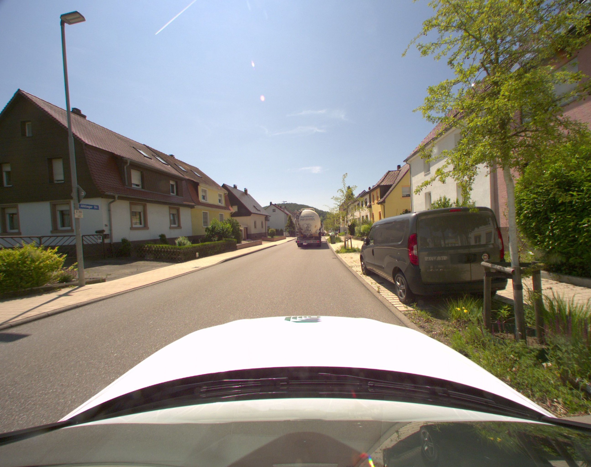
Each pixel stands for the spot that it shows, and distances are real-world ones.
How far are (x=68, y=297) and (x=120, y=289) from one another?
1034 millimetres

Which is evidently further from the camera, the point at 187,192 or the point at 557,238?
the point at 187,192

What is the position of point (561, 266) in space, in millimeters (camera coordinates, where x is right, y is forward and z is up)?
(6071, 5132, -797)

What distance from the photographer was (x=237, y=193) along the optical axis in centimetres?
4032

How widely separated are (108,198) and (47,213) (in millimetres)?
3989

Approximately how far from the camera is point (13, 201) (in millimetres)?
13044

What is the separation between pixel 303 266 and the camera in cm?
1006

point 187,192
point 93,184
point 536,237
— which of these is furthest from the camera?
point 187,192

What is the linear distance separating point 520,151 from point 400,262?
2.44 m

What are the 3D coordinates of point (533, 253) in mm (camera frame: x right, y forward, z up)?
(6158, 5818, -544)

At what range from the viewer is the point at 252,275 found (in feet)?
27.3

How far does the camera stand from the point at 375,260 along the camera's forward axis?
618cm

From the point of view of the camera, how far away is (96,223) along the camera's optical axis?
12593mm

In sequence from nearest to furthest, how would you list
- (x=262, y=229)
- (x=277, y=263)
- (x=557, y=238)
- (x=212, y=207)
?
(x=557, y=238)
(x=277, y=263)
(x=212, y=207)
(x=262, y=229)

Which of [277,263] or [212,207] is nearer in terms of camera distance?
[277,263]

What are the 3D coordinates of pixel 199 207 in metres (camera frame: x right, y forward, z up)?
(-9.74, 21.53, 2.39)

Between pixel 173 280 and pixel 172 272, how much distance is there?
167 cm

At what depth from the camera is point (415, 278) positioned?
404 centimetres

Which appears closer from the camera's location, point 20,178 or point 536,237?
point 536,237

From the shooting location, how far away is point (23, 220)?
517 inches

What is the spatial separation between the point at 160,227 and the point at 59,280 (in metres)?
10.4

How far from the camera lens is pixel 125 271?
394 inches

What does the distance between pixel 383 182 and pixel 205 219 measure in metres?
22.0
